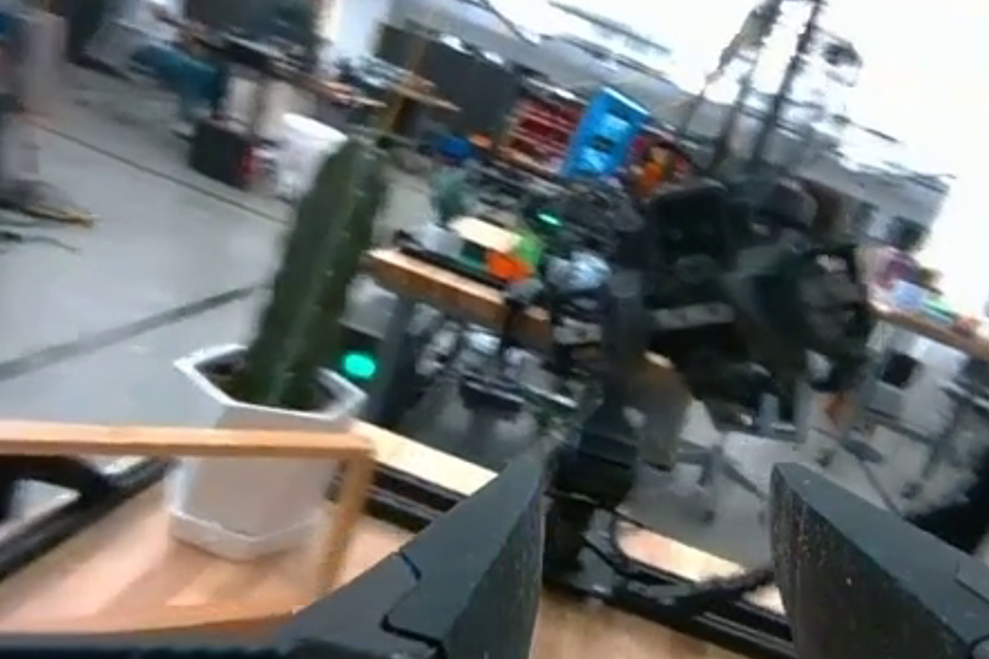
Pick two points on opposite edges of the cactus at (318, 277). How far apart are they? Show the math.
Actual span ≈ 5.7 cm
Edge pixels: (279, 262), (347, 289)
Apparent span = √((347 - 279)² + (289 - 262)²) = 73 px
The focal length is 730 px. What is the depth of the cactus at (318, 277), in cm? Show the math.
Depth = focal length × actual span / apparent span = 730 × 5.7 / 73 = 57.0 cm
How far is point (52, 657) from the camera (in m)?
0.034
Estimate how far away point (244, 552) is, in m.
0.604
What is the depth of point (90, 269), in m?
3.242
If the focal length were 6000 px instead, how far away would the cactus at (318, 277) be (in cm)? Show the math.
Depth = focal length × actual span / apparent span = 6000 × 5.7 / 73 = 468.5 cm
